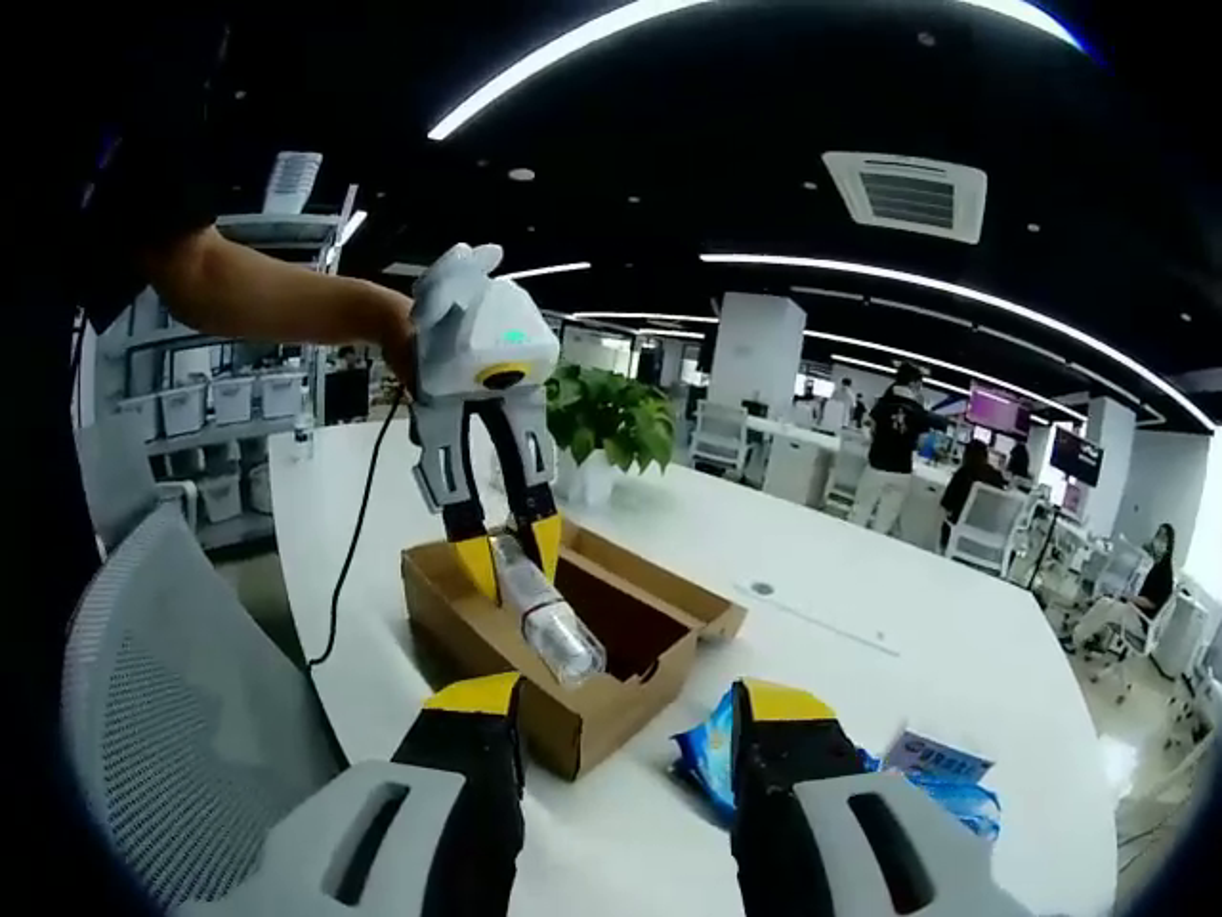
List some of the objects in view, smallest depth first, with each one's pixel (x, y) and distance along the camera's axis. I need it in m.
- blue plastic package: [705, 749], 0.274 m
- brown cardboard box: [650, 621], 0.379 m
- green potted plant: [602, 423], 0.794 m
- white office chair: [850, 461], 2.862 m
- white office chair: [718, 438], 3.501 m

